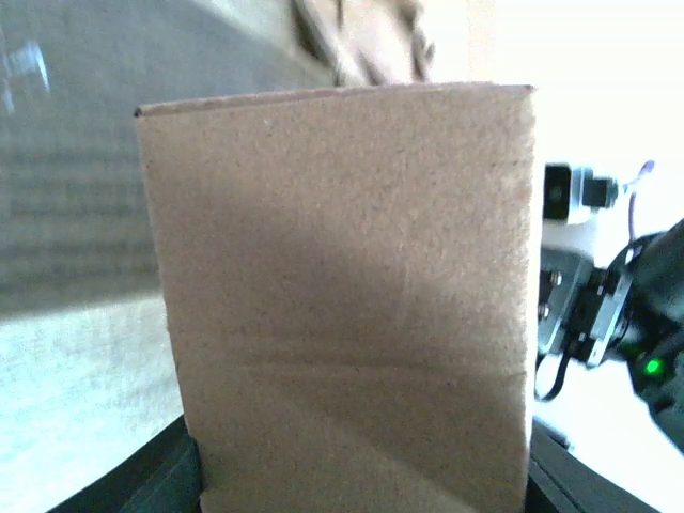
Along the camera's viewing axis, the spot at (285, 280) is six centimetres out.
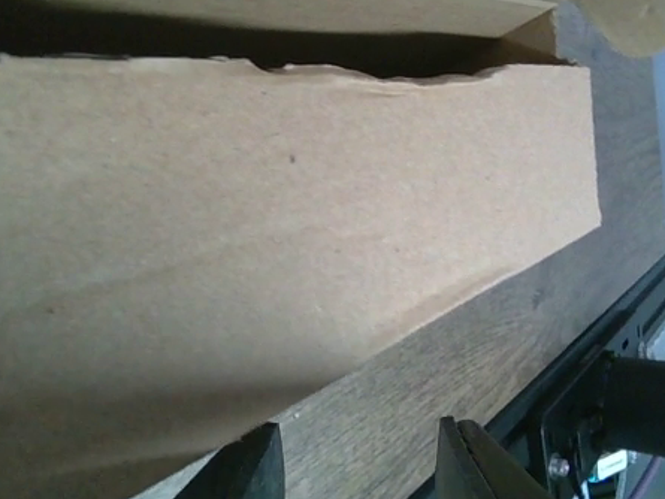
Along the camera's viewing axis, the spot at (562, 468) is thirty-four centimetres out.
